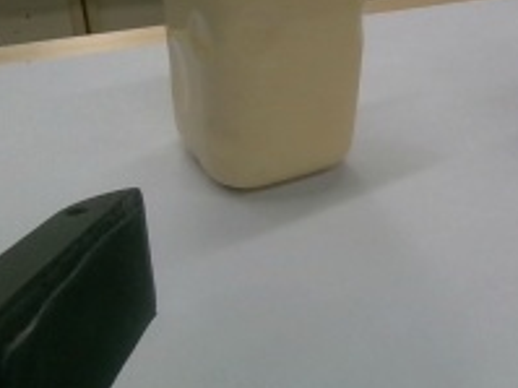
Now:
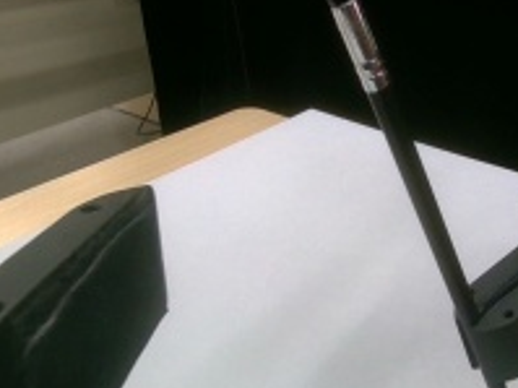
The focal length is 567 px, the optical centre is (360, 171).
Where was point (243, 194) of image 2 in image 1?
[496, 26]
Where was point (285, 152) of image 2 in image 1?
out of view
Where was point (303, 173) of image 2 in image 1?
out of view
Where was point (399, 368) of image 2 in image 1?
out of view
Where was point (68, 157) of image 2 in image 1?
hidden
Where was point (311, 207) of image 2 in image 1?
out of view
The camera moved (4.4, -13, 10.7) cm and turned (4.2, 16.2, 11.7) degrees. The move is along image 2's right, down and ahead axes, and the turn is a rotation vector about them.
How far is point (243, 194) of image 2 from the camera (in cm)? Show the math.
Match in image 1: (496, 26)
Lens distortion: small
Without the rotation = (496, 26) rotated by (-4.2, -16.2, -11.7) degrees = (307, 64)
Shift in y = 64 - 194 = -130 px
Pixels from centre = 64 - 171 = -107 px
Depth = (focal length × move down - pixels from centre × move ahead) / shift = (567 × (-13) - (-107) × 10.7) / (-130) = (-7371 - (-1144.9)) / (-130) = -6226.1 / (-130) = 47.9 cm
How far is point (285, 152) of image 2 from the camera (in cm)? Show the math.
Match in image 1: out of view, so can't triangulate
Depth ≈ 55.2 cm
